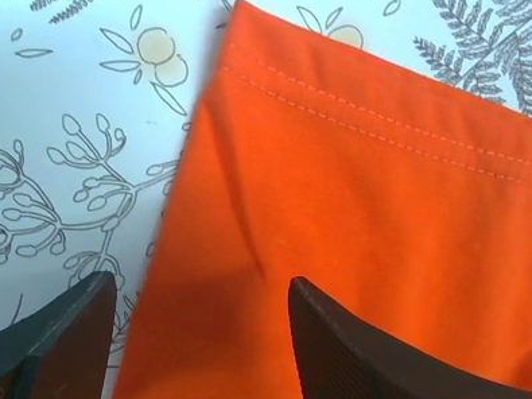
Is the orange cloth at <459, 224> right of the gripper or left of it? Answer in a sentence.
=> Aligning the TCP with the orange cloth at <459, 224> requires a shift to the right.
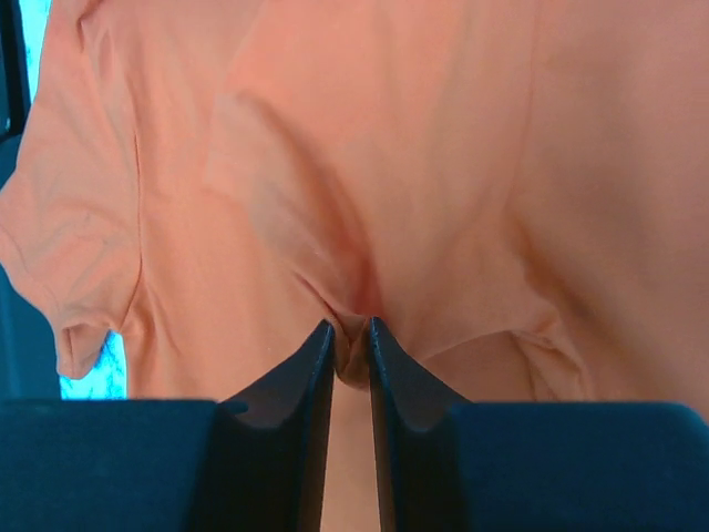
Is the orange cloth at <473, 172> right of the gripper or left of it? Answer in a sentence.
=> Aligning the TCP with the orange cloth at <473, 172> requires a shift to the right.
